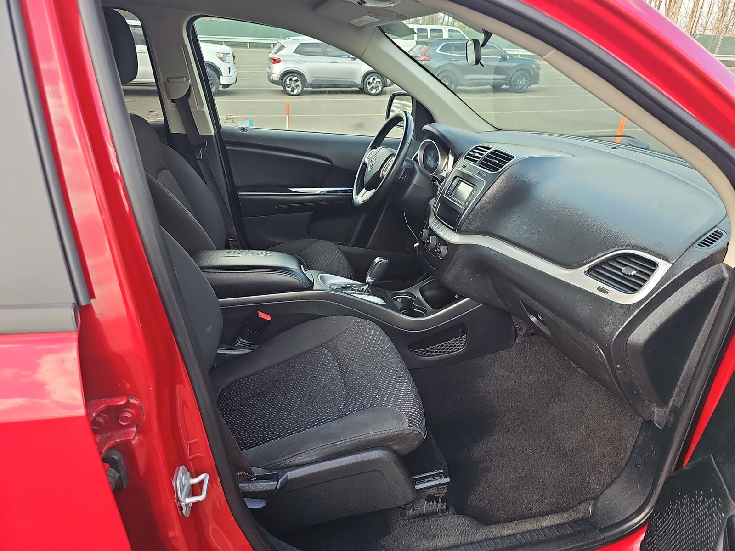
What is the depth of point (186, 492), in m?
0.689
